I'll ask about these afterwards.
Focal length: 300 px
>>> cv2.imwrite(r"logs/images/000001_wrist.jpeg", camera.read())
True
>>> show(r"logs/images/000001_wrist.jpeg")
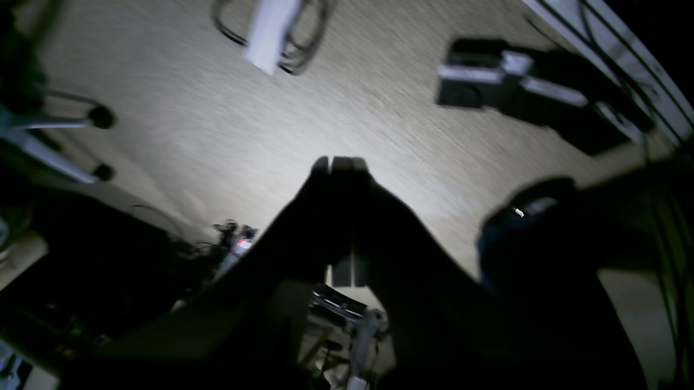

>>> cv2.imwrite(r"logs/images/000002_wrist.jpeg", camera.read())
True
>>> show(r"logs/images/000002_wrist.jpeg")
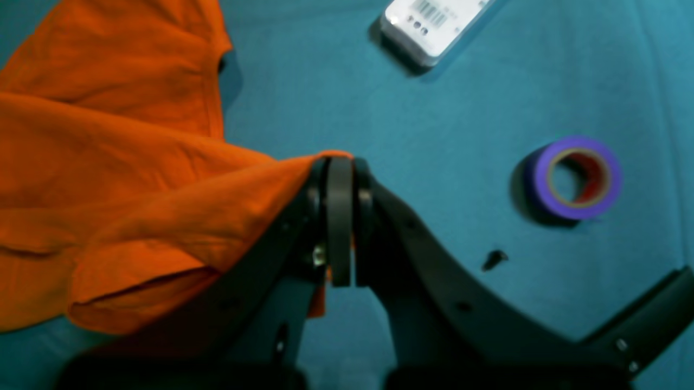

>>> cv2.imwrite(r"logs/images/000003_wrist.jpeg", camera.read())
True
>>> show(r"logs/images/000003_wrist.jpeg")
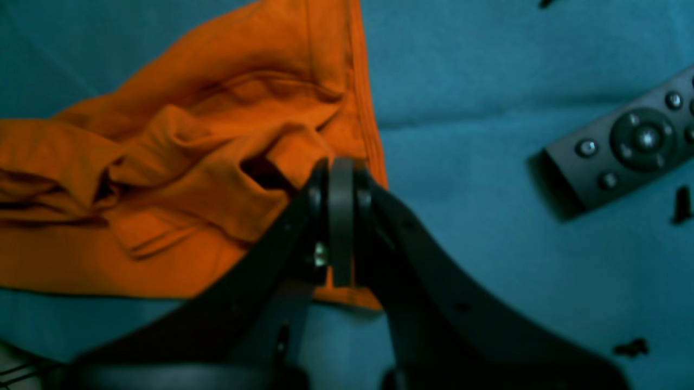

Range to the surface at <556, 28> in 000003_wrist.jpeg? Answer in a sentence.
The surface at <556, 28> in 000003_wrist.jpeg appears at a camera distance of 16.0 cm.
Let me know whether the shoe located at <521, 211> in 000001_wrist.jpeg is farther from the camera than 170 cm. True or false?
False
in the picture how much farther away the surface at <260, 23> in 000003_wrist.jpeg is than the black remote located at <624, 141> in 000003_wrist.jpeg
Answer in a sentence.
Along the optical axis, the surface at <260, 23> in 000003_wrist.jpeg is offset behind the black remote located at <624, 141> in 000003_wrist.jpeg by 3.0 cm.
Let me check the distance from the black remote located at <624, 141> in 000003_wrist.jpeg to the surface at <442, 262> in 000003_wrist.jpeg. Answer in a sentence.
Measured in 3D, the distance from the black remote located at <624, 141> in 000003_wrist.jpeg to the surface at <442, 262> in 000003_wrist.jpeg is 13.9 cm.
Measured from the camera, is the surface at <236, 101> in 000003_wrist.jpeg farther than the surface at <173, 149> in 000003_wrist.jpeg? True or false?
True
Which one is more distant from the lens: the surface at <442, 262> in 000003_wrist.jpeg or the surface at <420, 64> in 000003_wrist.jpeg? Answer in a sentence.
Of the surface at <442, 262> in 000003_wrist.jpeg and the surface at <420, 64> in 000003_wrist.jpeg, the one sitting further away is the surface at <420, 64> in 000003_wrist.jpeg.
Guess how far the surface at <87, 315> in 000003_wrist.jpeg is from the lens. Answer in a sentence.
The photo places the surface at <87, 315> in 000003_wrist.jpeg at a depth of 22.7 cm.
